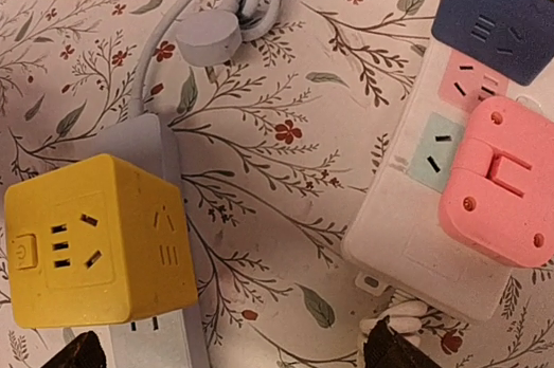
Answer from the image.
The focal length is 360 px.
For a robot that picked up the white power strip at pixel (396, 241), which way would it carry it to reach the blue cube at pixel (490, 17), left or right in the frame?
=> right
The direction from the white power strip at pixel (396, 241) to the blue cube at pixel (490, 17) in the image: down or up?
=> up
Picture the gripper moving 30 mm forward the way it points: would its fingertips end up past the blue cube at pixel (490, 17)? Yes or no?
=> no
